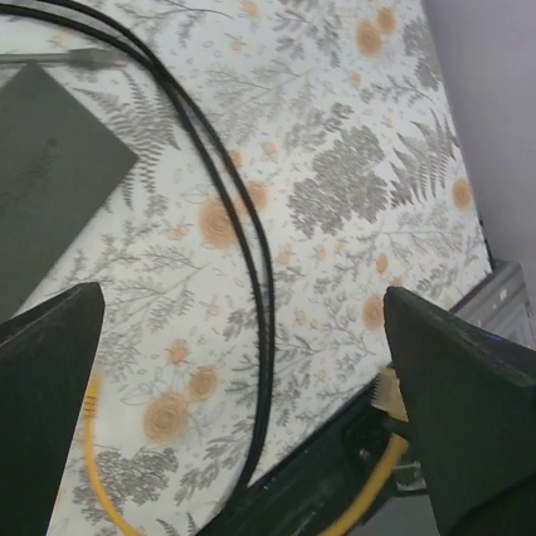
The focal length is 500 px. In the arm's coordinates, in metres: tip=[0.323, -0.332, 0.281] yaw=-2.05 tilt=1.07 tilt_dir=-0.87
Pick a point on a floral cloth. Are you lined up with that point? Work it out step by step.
Floral cloth: pixel (293, 33)
Where the gripper would land, going straight down: (44, 283)
Gap right in the image ~ 0.223 m
Gap up in the image ~ 0.244 m
Image right, in the arm's axes = (cos(yaw), sin(yaw)) = (cos(-2.05), sin(-2.05)) = (-0.461, -0.887)
Image up, in the arm's axes = (-sin(yaw), cos(yaw)) = (0.887, -0.461)
Move = gap right * image right + gap up * image up = 0.223 * (-0.461, -0.887) + 0.244 * (0.887, -0.461) = (0.114, -0.310) m
Target = tip + move = (0.323, -0.332) + (0.114, -0.310) = (0.437, -0.642) m
Distance to move = sqrt(0.114**2 + (-0.310)**2) = 0.330 m
Lined up (within 0.02 m)? 0.330 >= 0.02, so no
